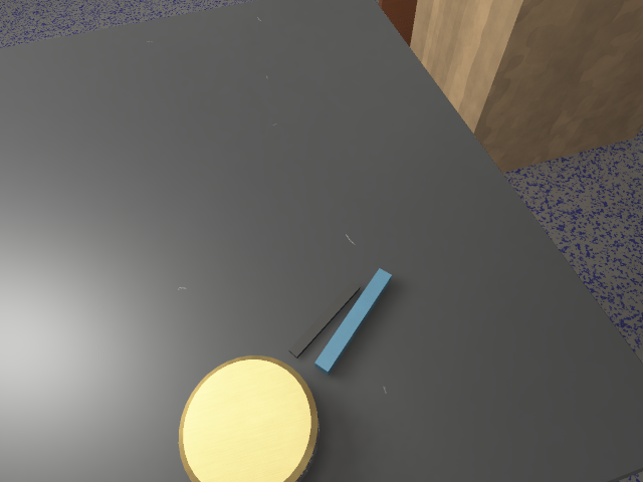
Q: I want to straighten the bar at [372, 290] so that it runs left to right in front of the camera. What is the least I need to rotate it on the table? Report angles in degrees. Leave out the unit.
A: 56
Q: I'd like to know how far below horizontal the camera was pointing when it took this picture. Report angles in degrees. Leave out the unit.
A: 57
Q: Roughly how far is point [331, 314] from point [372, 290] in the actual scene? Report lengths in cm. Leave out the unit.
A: 3.7
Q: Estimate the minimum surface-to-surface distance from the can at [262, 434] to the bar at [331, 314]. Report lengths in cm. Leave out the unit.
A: 1.3
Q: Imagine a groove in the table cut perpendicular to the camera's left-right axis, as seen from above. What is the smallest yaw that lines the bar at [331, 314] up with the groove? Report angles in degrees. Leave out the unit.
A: 44
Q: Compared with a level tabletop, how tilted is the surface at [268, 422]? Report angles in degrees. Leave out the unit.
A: 0
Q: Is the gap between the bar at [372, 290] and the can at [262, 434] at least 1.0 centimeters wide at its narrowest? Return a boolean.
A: true
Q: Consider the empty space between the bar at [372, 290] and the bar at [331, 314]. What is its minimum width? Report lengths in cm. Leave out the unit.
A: 0.6
